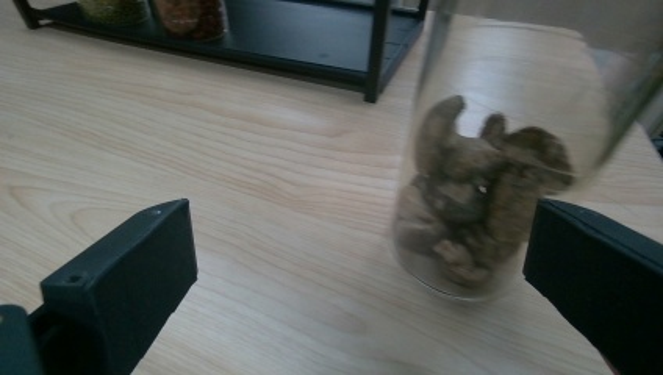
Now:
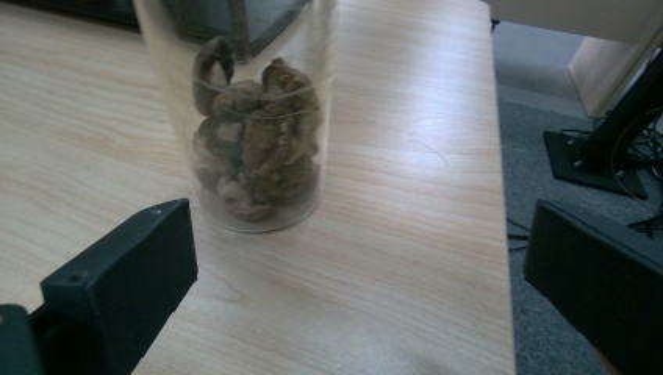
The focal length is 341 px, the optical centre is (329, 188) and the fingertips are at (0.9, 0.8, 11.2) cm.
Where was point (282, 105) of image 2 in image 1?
[548, 173]
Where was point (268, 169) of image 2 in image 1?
[524, 239]
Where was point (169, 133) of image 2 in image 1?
[334, 181]
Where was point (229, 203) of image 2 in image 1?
[454, 267]
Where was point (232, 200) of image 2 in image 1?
[456, 264]
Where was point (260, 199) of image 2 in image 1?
[491, 266]
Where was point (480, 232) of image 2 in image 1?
out of view
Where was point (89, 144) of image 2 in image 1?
[259, 193]
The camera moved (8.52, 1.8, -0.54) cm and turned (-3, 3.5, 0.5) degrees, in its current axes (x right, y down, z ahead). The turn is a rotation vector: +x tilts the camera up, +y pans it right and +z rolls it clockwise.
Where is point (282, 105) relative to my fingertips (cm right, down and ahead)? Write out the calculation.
Same point in image 1: (548, 173)
Lens distortion: small
Corrected for the turn = (548, 173) rotated by (3, -3.5, -0.5) degrees = (520, 154)
Shift in x = 520 − 282 = 238 px
Pixels from centre = 520 − 329 = 191 px
Depth = (focal length × move right − pixels from centre × move ahead) ÷ shift = (341 × 8.52 − 191 × (-0.54)) ÷ 238 = (2905.32 − (-103.14)) ÷ 238 = 3008.46 ÷ 238 = 12.6 cm
Right of the camera = (x − centre x) × depth ÷ focal length = (282 − 329) × 12.6 ÷ 341 = -1.7 cm
Down from the camera = (y − centre y) × depth ÷ focal length = (105 − 188) × 12.6 ÷ 341 = -3.1 cm
Offset = (right, down, depth) − fingertips = (-1.7, -3.1, 12.6) − (0.9, 0.8, 11.2) = (-2.6, -3.9, 1.4) cm
Between the fingers? no
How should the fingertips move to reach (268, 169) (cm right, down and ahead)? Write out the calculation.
Same point in image 1: (524, 239)
Lens distortion: small
Corrected for the turn = (524, 239) rotated by (3, -3.5, -0.5) degrees = (497, 218)
Shift in x = 497 − 268 = 229 px
Pixels from centre = 497 − 329 = 168 px
Depth = (focal length × move right − pixels from centre × move ahead) ÷ shift = (341 × 8.52 − 168 × (-0.54)) ÷ 229 = (2905.32 − (-90.72)) ÷ 229 = 2996.04 ÷ 229 = 13.1 cm
Right of the camera = (x − centre x) × depth ÷ focal length = (268 − 329) × 13.1 ÷ 341 = -2.3 cm
Down from the camera = (y − centre y) × depth ÷ focal length = (169 − 188) × 13.1 ÷ 341 = -0.7 cm
Offset = (right, down, depth) − fingertips = (-2.3, -0.7, 13.1) − (0.9, 0.8, 11.2) = (-3.2, -1.5, 1.9) cm
Between the fingers? no
